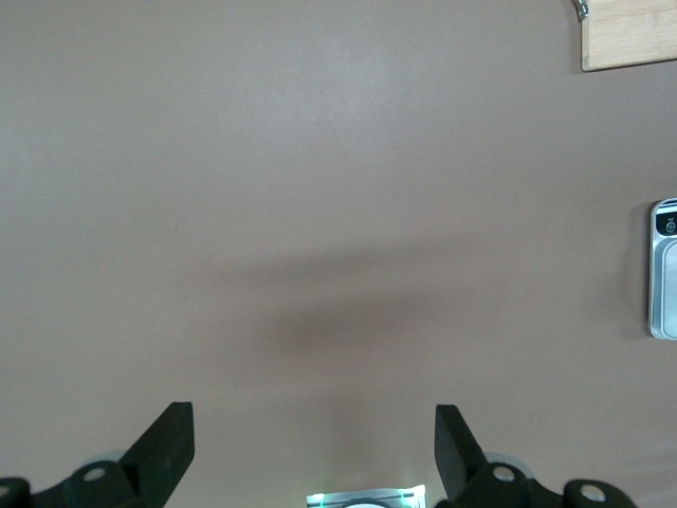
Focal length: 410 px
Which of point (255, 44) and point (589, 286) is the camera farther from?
Point (589, 286).
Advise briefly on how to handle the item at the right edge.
Grip gently by its sides.
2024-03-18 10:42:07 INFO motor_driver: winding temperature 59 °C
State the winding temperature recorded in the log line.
The recorded winding temperature is 59 °C.
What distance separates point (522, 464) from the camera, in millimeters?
Approximately 655 millimetres.
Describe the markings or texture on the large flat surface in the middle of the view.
It is smooth and plain, with soft, blurry dark shadows or reflections near the middle.
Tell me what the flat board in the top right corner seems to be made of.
It seems to be made of light-coloured wood.
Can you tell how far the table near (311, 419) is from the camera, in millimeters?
Approximately 634 millimetres.
